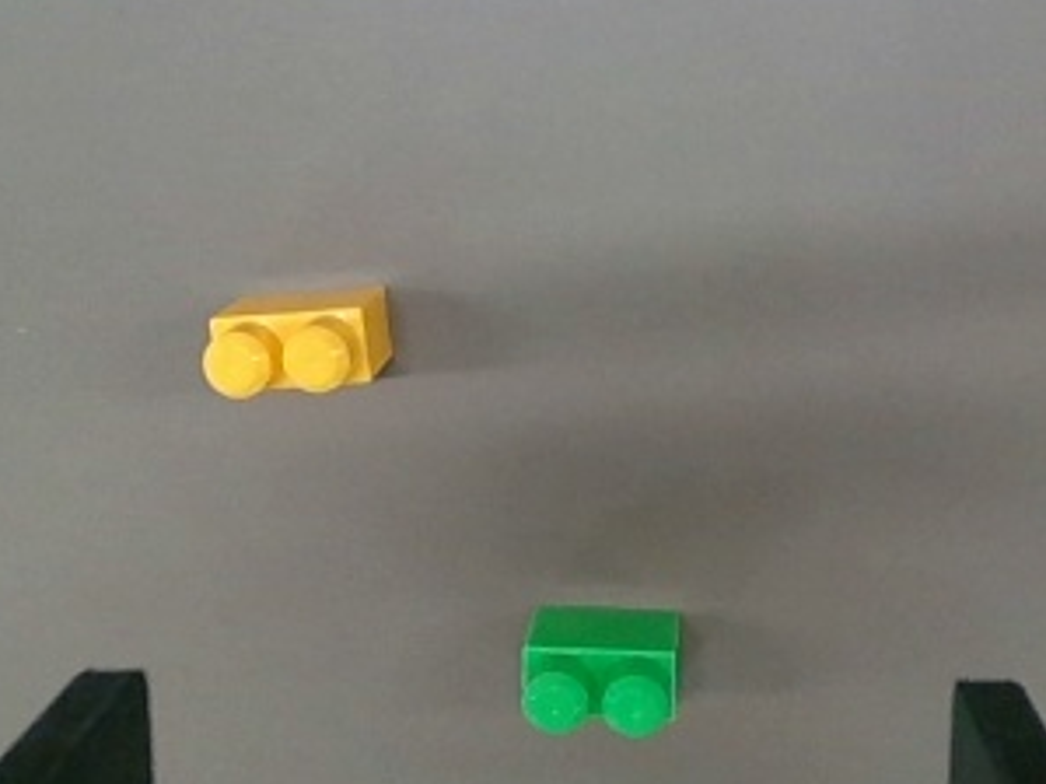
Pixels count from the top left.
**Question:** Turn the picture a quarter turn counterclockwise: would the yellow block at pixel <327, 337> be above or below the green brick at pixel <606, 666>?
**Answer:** below

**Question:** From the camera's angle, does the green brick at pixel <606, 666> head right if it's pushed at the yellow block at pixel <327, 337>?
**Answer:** no

